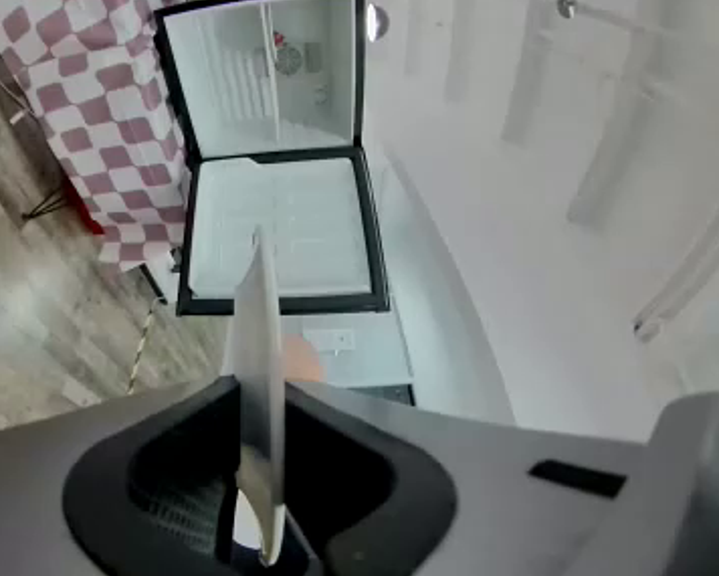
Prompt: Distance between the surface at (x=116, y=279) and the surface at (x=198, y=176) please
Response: 1183 mm or so.

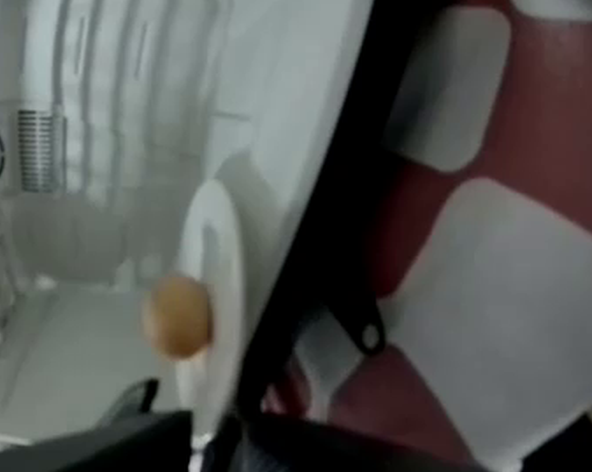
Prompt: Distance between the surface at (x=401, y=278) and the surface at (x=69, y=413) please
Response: 255 mm or so.

